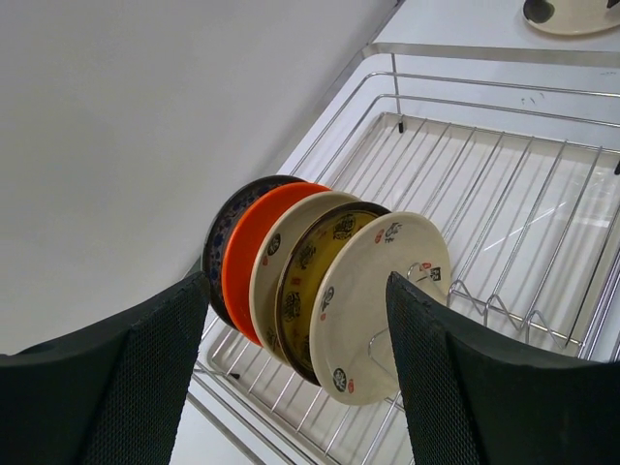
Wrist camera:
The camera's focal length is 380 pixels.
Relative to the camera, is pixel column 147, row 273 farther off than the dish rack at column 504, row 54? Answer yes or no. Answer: Yes.
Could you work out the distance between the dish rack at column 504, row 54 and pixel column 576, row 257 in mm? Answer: 198 mm.
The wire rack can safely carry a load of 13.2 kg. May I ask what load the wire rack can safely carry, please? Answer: It can carry 13.2 kg.
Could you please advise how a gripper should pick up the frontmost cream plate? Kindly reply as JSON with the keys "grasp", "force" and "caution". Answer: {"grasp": "pinch the exposed upper rim, with one finger on each face", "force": "gentle but firm", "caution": "lift it straight out of its slot without knocking the plate behind it"}
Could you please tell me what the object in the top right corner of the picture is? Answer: It is a pale, rounded dish-like item with a dark round spot, only partly in view.
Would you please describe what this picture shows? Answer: Two dark gripper fingers reach towards a row of differently coloured plates standing upright in a metal wire rack against a pale wall.
